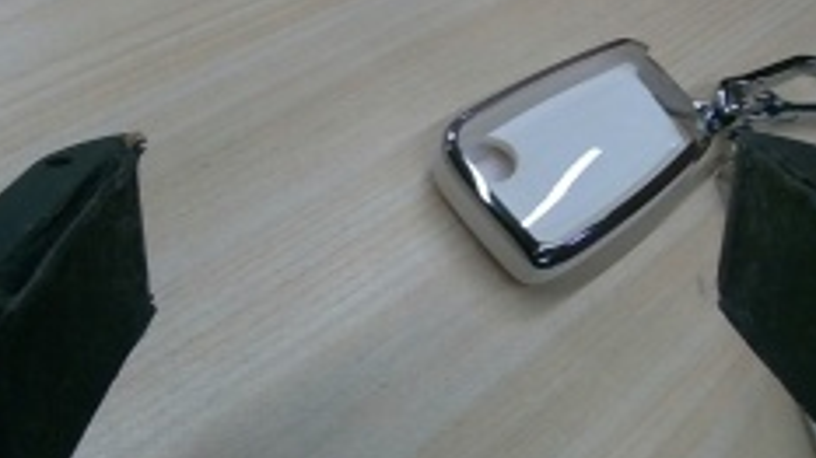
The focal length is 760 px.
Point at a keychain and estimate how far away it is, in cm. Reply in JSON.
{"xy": [579, 152], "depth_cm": 17.5}
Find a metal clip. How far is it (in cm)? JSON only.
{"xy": [744, 103], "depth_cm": 19.7}
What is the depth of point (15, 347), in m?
0.07
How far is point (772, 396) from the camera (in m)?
0.16
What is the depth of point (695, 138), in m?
0.18
